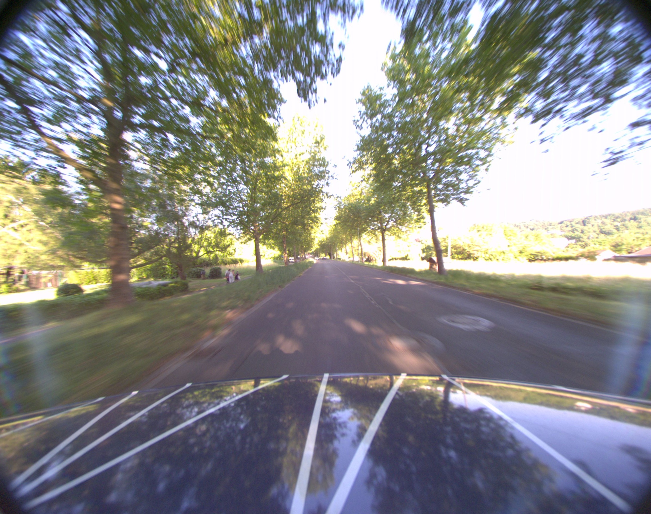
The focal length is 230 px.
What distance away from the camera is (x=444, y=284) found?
1069cm

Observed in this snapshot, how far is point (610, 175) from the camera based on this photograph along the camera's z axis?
6.00 m

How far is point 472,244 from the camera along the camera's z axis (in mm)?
50929

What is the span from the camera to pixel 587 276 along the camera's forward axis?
54.0 ft

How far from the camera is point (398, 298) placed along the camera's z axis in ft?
27.1

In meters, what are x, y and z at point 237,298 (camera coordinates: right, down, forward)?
(-3.01, 1.31, 7.70)

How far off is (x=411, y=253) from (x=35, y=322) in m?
62.7

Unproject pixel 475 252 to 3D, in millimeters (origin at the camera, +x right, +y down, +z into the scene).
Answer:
(31753, -1428, 48959)

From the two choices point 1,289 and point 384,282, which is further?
point 1,289

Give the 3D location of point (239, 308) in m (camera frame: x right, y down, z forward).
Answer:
(-2.72, 1.53, 7.13)

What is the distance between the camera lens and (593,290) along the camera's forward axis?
39.7 feet

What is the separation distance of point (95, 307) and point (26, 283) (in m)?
17.8

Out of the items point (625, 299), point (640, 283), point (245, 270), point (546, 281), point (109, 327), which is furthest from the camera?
point (245, 270)

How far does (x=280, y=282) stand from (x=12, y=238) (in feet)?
63.6

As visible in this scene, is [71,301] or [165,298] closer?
[71,301]

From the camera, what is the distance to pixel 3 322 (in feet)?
28.0

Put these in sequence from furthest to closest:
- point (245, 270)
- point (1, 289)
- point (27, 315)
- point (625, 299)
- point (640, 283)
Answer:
point (245, 270) → point (1, 289) → point (640, 283) → point (625, 299) → point (27, 315)

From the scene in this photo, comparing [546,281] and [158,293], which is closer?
[158,293]

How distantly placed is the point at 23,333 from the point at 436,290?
1642cm

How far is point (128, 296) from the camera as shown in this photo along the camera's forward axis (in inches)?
268

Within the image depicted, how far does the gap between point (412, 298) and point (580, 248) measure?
49.8m

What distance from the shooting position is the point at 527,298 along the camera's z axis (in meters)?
6.99

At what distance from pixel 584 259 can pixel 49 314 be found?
61884 millimetres
